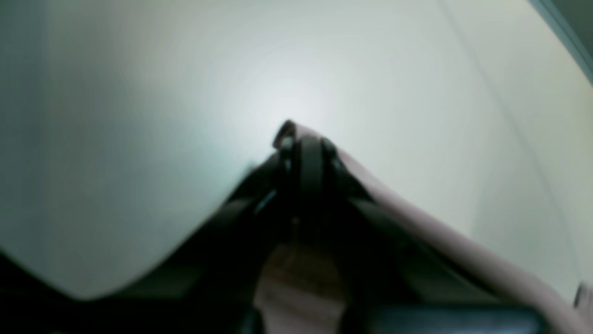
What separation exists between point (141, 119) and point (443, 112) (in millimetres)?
289

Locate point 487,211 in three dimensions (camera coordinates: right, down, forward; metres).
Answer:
(0.197, 0.044, 0.265)

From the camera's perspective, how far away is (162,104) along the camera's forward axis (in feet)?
0.598

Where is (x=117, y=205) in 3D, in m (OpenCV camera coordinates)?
(-0.117, 0.023, 0.159)

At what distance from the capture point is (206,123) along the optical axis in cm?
19.0

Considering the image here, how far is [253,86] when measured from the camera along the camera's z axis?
209 mm

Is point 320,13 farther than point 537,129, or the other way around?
point 537,129

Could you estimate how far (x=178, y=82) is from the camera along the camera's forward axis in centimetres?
19.0

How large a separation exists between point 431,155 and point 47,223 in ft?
1.006

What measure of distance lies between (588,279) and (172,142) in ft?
1.609

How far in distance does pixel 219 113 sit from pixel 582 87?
58.4 centimetres

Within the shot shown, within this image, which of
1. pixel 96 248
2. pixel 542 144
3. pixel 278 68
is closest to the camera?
pixel 96 248

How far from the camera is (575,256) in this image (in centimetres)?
30.2

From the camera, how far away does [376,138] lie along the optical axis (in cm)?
23.9

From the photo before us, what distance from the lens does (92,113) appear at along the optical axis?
0.544 feet

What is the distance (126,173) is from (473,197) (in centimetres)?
31.3

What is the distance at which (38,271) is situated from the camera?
0.456 feet

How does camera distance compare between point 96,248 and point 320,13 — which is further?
point 320,13

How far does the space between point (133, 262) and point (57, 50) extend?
0.152m

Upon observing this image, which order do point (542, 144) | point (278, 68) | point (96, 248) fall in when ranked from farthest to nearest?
point (542, 144) > point (278, 68) > point (96, 248)

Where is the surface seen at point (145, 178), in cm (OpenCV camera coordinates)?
(-10.4, 0.6, 16.7)

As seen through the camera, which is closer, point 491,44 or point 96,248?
point 96,248

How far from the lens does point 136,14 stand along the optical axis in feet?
0.627
